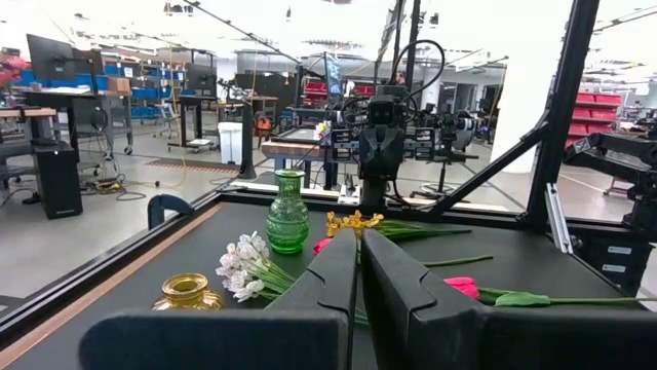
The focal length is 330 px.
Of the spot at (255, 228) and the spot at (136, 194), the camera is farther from the spot at (136, 194).
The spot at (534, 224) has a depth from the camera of 2.3 feet.
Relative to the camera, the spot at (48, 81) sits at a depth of 11.5 feet.
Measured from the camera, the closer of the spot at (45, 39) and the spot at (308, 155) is the spot at (308, 155).
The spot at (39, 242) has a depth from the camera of 7.9 feet.
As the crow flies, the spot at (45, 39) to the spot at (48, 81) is 1.4 feet.
